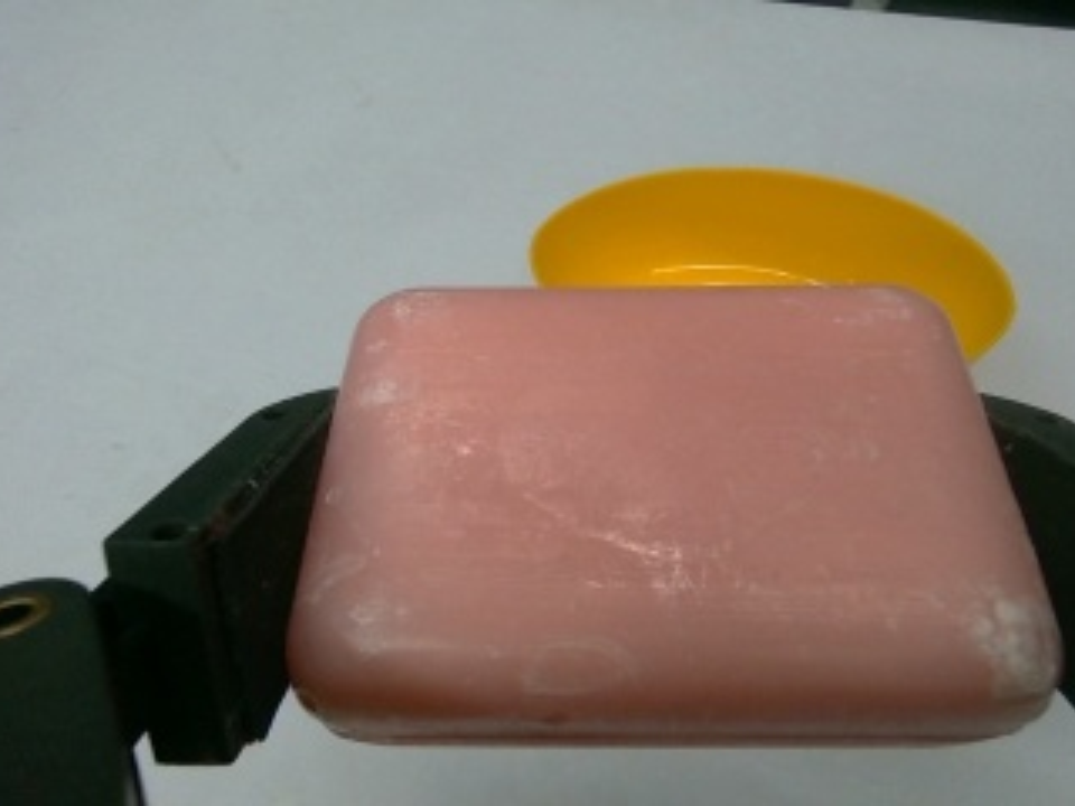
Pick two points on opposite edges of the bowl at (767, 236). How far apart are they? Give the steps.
Actual size ≈ 12.5 cm
Opposite edges: (561, 208), (1014, 289)
Size in pixels = √((1014 - 561)² + (289 - 208)²) = 460 px
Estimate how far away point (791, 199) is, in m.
0.215
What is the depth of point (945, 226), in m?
0.198
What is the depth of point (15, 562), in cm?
24.5
